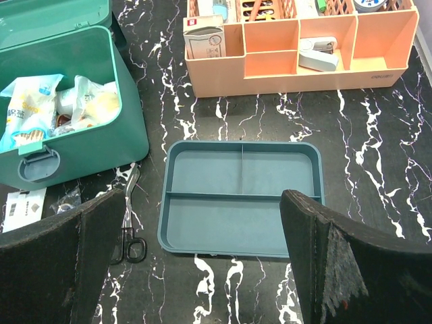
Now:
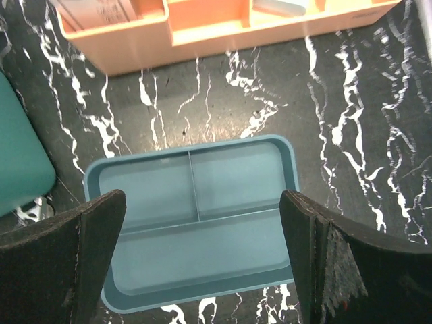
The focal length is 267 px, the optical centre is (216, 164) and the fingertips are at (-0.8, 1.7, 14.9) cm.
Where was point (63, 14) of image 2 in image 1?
[188, 50]
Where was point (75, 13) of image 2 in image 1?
[194, 49]
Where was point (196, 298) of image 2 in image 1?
[227, 263]
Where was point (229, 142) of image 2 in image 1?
[273, 143]
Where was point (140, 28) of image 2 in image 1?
[227, 60]
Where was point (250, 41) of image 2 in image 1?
[296, 87]
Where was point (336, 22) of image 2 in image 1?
[360, 80]
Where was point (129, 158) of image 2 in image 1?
[201, 142]
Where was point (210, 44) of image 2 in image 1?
[268, 84]
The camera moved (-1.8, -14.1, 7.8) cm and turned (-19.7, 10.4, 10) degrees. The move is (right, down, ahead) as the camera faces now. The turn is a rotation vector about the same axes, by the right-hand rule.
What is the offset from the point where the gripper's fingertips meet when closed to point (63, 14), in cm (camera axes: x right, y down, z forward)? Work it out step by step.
In image 1: (188, 50)
Lens distortion: small
With the camera's turn undone = (188, 50) rotated by (19.7, -10.4, -10) degrees = (87, -79)
Parallax in y = -79 - 14 = -93 px
Pixels from centre = -79 - 164 = -243 px
Depth = (focal length * move down - pixels from centre * move ahead) / parallax = (267 * (-14.1) - (-243) * 7.8) / (-93) = (-3764.7 - (-1895.4)) / (-93) = -1869.3 / (-93) = 20.1 cm
Right of the camera ~ -11.7 cm
Down from the camera ~ -11.5 cm
From the fingertips = (right, down, depth) - fingertips = (-11.7, -11.5, 20.1) - (-0.8, 1.7, 14.9) = (-10.9, -13.2, 5.2) cm
If I closed now, would that point be between the fingertips? no
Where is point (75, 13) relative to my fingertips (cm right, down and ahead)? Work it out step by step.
In image 1: (194, 49)
Lens distortion: small
With the camera's turn undone = (194, 49) rotated by (19.7, -10.4, -10) degrees = (95, -81)
Parallax in y = -81 - 13 = -94 px
Pixels from centre = -81 - 164 = -245 px
Depth = (focal length * move down - pixels from centre * move ahead) / parallax = (267 * (-14.1) - (-245) * 7.8) / (-94) = (-3764.7 - (-1911)) / (-94) = -1853.7 / (-94) = 19.7 cm
Right of the camera ~ -10.6 cm
Down from the camera ~ -11.4 cm
From the fingertips = (right, down, depth) - fingertips = (-10.6, -11.4, 19.7) - (-0.8, 1.7, 14.9) = (-9.8, -13.1, 4.8) cm
If I closed now, would that point be between the fingertips? no
